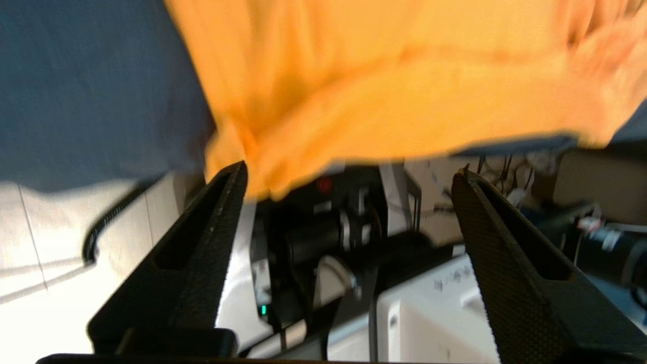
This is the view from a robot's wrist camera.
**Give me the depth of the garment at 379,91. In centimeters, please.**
22.8

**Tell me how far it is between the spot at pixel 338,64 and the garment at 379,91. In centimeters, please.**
3.8

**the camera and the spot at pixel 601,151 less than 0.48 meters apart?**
nope

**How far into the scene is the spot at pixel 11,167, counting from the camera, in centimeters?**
18.0

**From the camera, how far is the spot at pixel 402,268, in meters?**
0.417

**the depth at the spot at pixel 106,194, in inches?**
26.4

